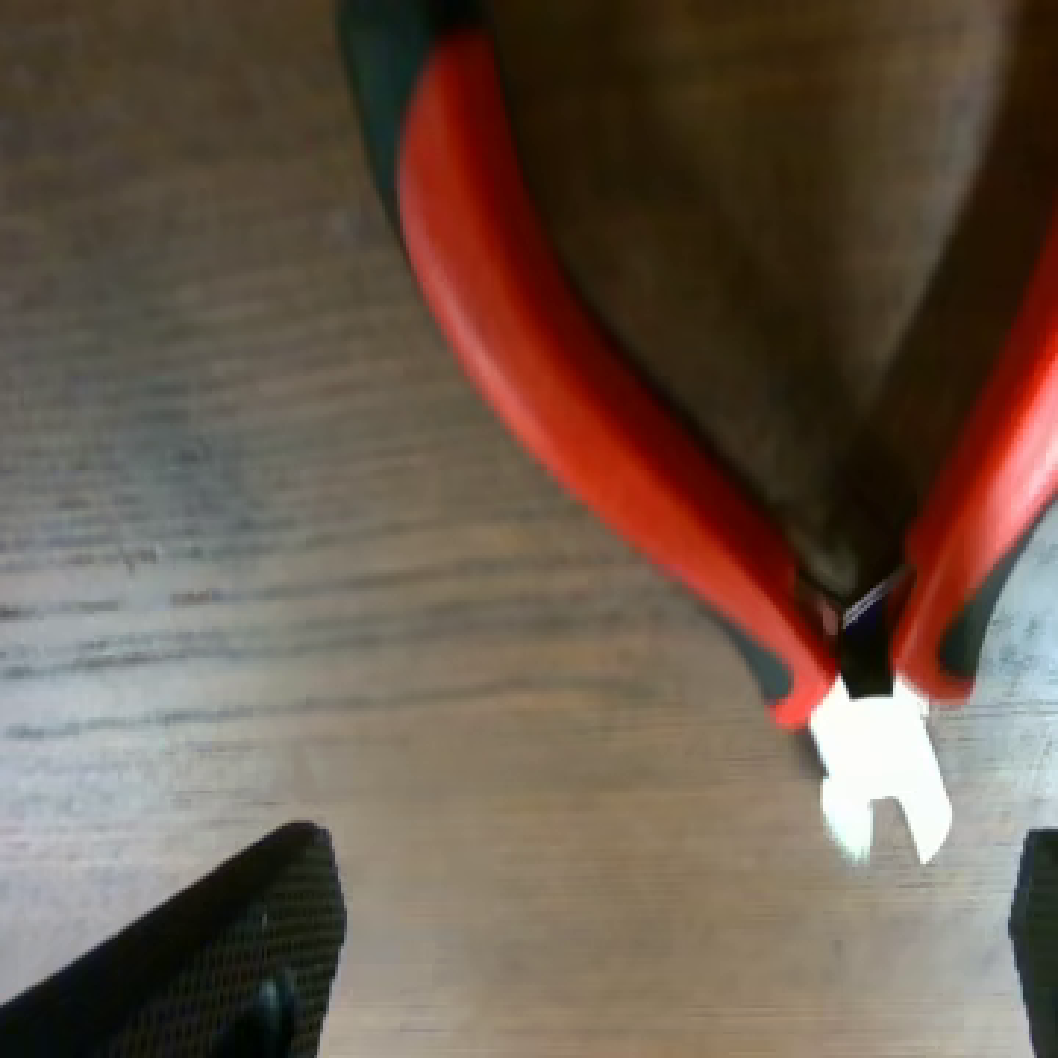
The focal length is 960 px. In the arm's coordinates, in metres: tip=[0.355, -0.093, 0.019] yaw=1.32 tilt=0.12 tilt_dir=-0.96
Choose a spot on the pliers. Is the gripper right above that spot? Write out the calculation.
Pliers: at (853, 662)
Going straight down, the gripper lands at: (691, 692)
Gap right in the picture ≈ 0.018 m
Gap up in the picture ≈ 0.014 m
Picture right, in the arm's axes = (cos(yaw), sin(yaw)) = (cos(1.32), sin(1.32)) = (0.248, 0.969)
Picture up, in the arm's axes = (-sin(yaw), cos(yaw)) = (-0.969, 0.248)
Move = gap right × picture right + gap up × picture up = 0.018 × (0.248, 0.969) + 0.014 × (-0.969, 0.248) = (-0.009, 0.021) m
New position = tip + move = (0.355, -0.093) + (-0.009, 0.021) = (0.346, -0.072) m
Distance to move = √((-0.009)² + 0.021²) = 0.023 m
Lined up (within 0.02 m)? 0.023 ≥ 0.02, so no
